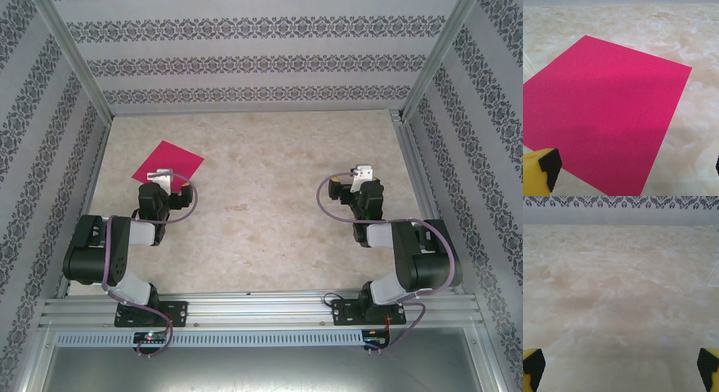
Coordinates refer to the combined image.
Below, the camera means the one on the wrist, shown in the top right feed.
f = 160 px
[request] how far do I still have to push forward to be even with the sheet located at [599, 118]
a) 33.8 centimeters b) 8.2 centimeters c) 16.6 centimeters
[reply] b
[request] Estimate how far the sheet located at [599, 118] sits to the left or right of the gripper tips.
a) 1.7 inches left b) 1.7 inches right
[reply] a
